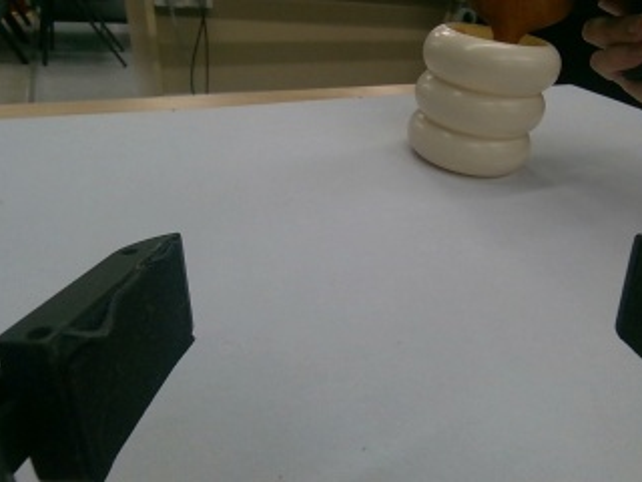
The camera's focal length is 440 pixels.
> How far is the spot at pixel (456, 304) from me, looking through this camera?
21.8 centimetres
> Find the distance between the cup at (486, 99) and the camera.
30.5 centimetres
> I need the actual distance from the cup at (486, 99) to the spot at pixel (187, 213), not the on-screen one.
21.9 centimetres
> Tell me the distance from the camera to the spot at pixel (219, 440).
15.3 centimetres
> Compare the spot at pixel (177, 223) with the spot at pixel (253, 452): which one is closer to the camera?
The spot at pixel (253, 452)
